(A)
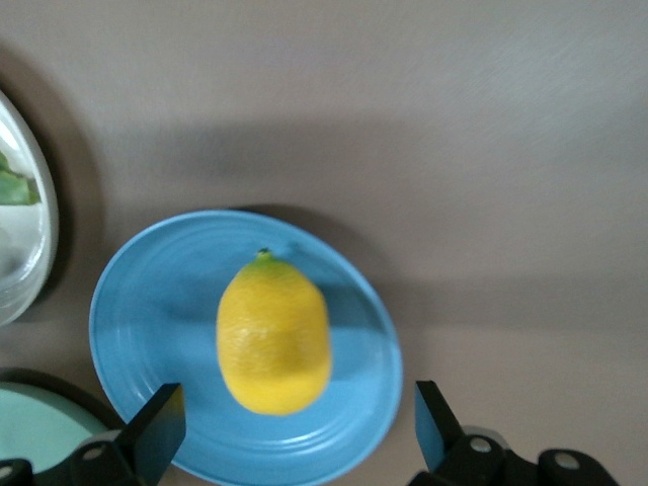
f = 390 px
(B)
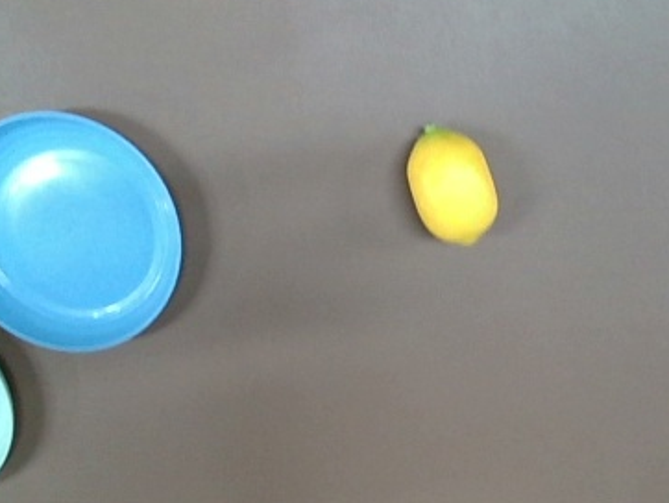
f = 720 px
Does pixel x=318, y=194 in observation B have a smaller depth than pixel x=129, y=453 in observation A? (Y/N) N
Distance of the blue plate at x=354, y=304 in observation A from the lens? 234 millimeters
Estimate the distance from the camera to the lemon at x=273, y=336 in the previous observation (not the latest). 197 millimeters
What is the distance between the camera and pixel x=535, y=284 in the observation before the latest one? 223 millimeters
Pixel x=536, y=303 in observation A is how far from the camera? 226 millimeters
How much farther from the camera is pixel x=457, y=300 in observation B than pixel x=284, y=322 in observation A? 392 millimeters
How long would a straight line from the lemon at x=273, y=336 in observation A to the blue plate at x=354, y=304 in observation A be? 58 millimeters
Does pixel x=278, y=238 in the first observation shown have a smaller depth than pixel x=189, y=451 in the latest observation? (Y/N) Y
